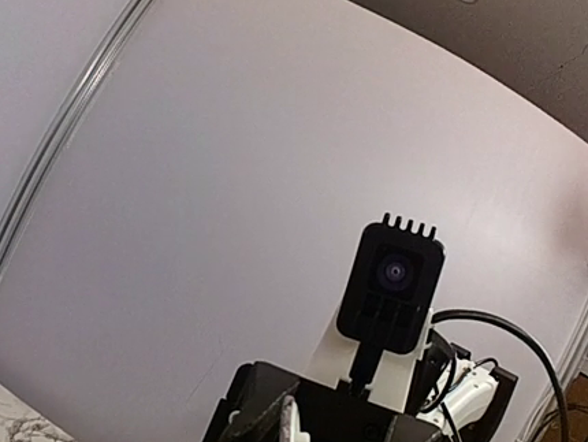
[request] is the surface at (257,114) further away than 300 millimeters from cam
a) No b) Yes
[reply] b
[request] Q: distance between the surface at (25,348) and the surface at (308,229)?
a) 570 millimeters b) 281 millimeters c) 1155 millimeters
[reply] a
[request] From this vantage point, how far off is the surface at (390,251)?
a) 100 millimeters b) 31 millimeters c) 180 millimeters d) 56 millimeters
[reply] c
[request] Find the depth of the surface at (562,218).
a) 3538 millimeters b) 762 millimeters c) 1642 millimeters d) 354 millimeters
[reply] b
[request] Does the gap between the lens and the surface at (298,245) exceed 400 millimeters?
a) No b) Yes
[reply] b
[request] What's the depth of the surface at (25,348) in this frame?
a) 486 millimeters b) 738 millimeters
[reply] b
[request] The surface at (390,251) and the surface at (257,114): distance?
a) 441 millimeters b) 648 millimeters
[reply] b
